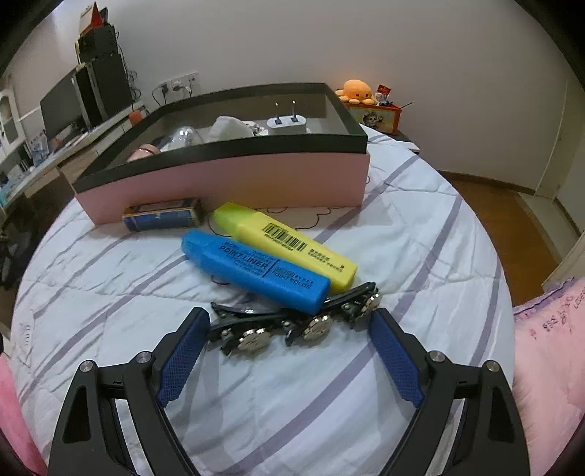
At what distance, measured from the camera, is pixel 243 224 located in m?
0.141

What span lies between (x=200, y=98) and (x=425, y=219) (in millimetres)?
359

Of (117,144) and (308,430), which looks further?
(117,144)

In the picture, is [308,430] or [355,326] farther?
[355,326]

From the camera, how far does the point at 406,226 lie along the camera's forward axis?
5.89 inches

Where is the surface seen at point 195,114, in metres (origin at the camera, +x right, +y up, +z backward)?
(-0.151, 0.223, -0.298)

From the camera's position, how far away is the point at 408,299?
0.373 ft

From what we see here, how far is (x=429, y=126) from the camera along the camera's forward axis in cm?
111.8

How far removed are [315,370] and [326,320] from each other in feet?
0.082

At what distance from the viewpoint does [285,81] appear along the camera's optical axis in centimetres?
95.4

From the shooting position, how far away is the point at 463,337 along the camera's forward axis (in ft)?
0.302

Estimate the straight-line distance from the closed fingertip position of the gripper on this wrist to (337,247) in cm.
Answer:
5.1

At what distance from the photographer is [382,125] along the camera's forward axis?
964 millimetres

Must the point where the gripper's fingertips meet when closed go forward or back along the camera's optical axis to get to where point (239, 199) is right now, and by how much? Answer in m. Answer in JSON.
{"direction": "forward", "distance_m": 0.037}

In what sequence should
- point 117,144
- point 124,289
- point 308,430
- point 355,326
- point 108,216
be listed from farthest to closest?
1. point 117,144
2. point 108,216
3. point 124,289
4. point 355,326
5. point 308,430

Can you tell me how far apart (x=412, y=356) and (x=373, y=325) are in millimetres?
33

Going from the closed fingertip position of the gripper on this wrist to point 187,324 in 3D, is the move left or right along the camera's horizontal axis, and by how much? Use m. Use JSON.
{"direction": "left", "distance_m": 0.046}

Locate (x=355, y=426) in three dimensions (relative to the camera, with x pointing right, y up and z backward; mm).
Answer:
(30, -77, -74)

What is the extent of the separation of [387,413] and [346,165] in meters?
0.147

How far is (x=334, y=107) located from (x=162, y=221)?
0.714 feet

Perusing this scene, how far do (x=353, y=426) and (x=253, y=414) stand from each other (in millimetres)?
46

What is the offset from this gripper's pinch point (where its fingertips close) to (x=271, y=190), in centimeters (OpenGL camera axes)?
(-1.3, 8.1, -3.1)

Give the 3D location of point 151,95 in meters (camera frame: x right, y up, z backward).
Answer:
(-0.794, 0.903, -0.890)

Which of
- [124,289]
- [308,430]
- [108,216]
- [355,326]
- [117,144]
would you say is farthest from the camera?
[117,144]

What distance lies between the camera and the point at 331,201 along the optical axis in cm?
16.6

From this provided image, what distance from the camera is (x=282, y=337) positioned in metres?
0.107
